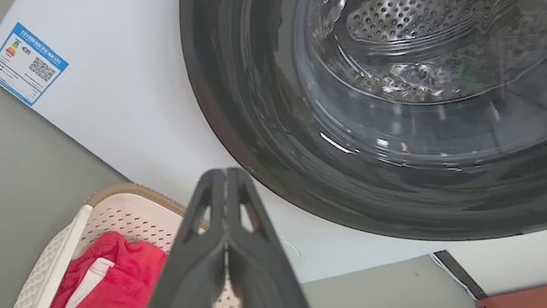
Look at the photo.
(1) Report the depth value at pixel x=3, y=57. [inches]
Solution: 17.6 in
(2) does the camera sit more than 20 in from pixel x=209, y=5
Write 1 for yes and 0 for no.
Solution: 0
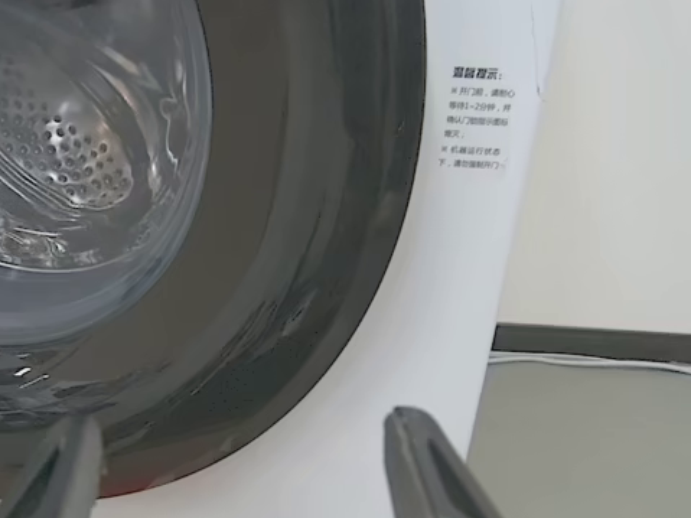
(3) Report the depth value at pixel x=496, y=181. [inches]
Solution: 14.3 in
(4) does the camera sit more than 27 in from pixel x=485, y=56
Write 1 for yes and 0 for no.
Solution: 0
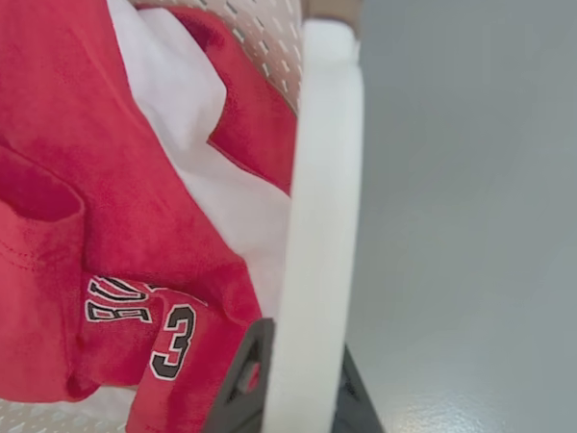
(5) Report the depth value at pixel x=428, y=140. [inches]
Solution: 8.5 in
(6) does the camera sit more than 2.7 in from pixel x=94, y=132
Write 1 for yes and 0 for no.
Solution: 1
